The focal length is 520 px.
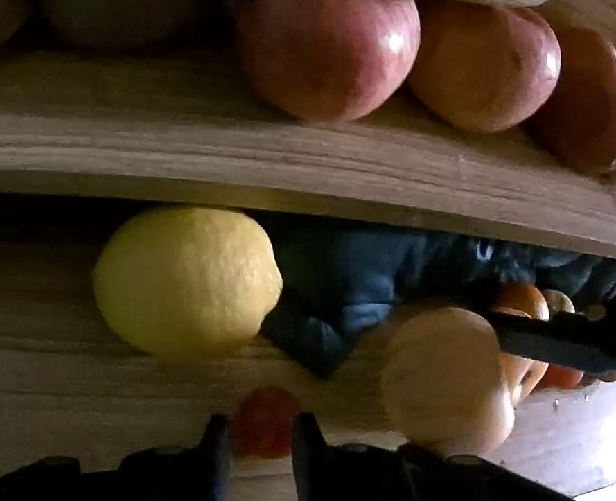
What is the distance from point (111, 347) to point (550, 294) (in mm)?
211

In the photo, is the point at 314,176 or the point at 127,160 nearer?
the point at 127,160

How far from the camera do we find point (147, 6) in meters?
0.149

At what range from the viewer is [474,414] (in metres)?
0.150

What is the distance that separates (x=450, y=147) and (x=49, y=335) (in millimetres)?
172

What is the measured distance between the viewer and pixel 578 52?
0.203 m

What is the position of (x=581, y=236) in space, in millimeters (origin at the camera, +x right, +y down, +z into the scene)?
(124, -9, 209)

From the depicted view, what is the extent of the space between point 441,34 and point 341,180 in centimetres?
7.1

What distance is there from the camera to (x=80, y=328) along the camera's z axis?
177mm

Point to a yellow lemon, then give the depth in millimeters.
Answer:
[187, 280], 153 millimeters

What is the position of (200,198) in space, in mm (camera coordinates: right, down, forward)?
(-33, -16, 157)

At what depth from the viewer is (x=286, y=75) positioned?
0.148 metres

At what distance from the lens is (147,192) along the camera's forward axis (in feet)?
0.493

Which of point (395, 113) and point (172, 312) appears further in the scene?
point (395, 113)

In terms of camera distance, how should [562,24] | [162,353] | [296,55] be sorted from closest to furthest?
[296,55]
[162,353]
[562,24]

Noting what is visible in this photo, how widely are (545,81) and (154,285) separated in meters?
0.164

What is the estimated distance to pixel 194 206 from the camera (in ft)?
0.526

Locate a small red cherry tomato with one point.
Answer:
[265, 423]

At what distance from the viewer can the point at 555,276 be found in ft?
0.814
